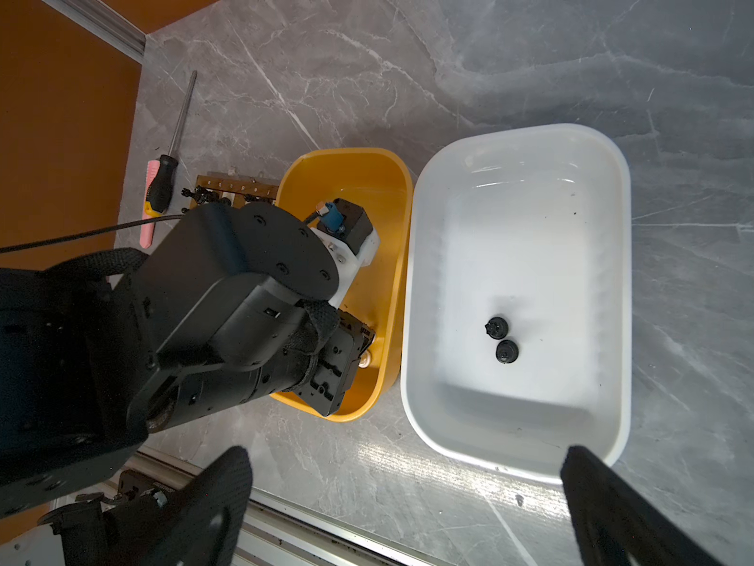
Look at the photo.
Operator: Is the yellow tub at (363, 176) sitting left or right of the fingertips?
Robot: left
Operator: What vertical offset, in the gripper frame, lies between the yellow tub and the gripper's approach axis?
Robot: 0.019 m up
Operator: Given the gripper's current pointing direction, how far ahead of the fingertips is the yellow tub?
Robot: 0.311 m
